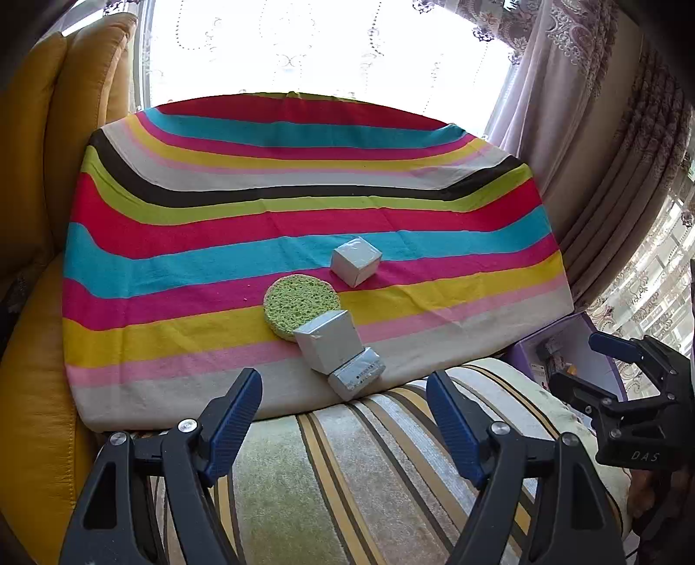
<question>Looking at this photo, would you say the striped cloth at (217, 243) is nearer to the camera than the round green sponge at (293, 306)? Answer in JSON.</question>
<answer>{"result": false}</answer>
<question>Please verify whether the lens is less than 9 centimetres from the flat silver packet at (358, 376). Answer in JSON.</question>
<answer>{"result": false}</answer>
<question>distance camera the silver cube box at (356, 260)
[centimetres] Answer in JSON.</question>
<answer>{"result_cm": 29.2}</answer>
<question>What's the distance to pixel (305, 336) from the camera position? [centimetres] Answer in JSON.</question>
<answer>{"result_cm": 21.3}</answer>
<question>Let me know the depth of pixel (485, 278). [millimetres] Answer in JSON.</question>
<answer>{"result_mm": 379}</answer>
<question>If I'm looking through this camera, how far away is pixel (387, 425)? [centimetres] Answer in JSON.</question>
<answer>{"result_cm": 17.3}</answer>
